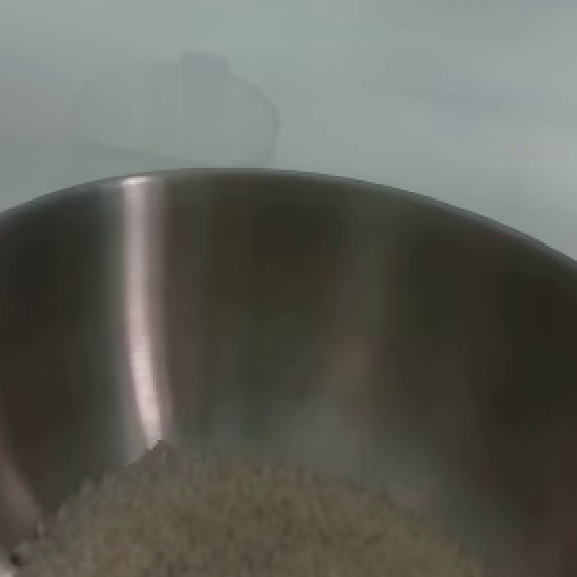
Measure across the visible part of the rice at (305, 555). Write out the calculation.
Physical span: about 12.6 cm
Opposite edges: (17, 555), (467, 555)
Apparent span = 467 - 17 = 450 px
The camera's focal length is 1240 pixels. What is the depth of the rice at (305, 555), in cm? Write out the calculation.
Depth = focal length * physical span / apparent span = 1240 * 12.6 / 450 = 34.7 cm
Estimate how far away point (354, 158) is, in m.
0.531
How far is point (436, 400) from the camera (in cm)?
36.0
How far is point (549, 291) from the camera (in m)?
0.334
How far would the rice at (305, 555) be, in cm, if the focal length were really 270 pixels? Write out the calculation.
Depth = focal length * physical span / apparent span = 270 * 12.6 / 450 = 7.6 cm
